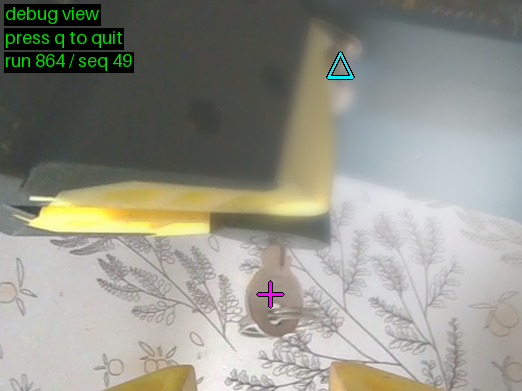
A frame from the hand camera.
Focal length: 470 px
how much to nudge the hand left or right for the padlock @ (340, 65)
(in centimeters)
1.9 cm to the right
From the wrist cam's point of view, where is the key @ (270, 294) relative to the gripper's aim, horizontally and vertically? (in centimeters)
0.2 cm to the right / 0.7 cm up
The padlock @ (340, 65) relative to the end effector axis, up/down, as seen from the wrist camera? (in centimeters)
5.5 cm up
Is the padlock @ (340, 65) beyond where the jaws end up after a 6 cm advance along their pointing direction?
No
